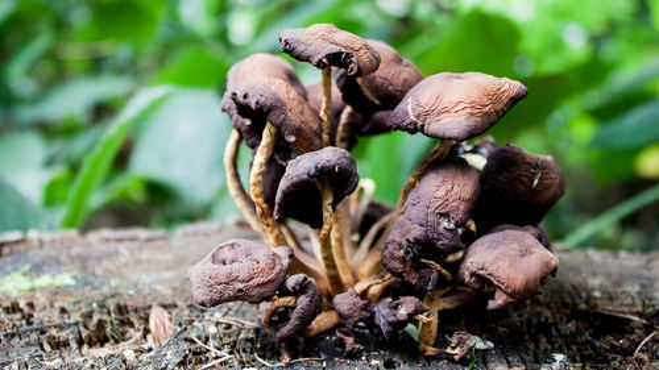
Q: What does the mushroom cap at (456, 104) measure lengthwise? Answer in inches. Digits only.
A: 1.5
Q: Any idea how wide the small mushroom at (319, 200) is? Answer in inches. Digits only.
A: 0.9
Q: Between the small mushroom at (319, 200) and the mushroom stem at (268, 213), what's the distance? Answer in inches. Digits only.
A: 0.9
Q: longest dimension the mushroom stem at (268, 213)
Answer in inches. Digits only.
A: 2.1
